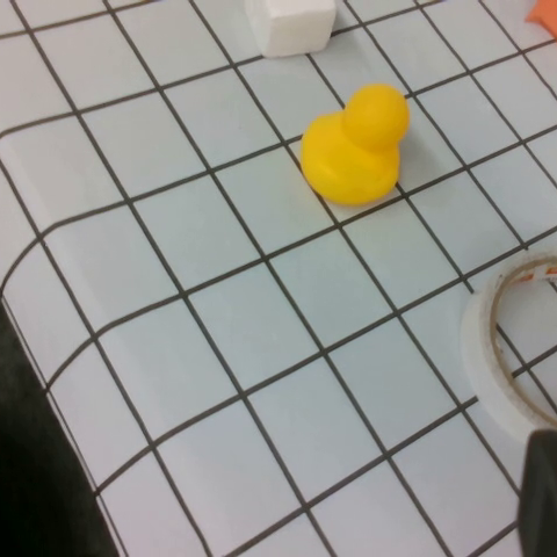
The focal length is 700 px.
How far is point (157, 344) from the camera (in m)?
0.279
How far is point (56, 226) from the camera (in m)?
0.290
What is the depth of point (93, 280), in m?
0.283
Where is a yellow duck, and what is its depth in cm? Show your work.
Position in the image: (356, 144)
Opposite edges: (341, 204), (364, 86)
Size in pixels = √((364 - 341)² + (204 - 86)²) = 120 px
Physical size ≈ 5.3 cm
Distance = focal length · physical size / size in pixels = 700 · 5.3 / 120 = 30.9 cm
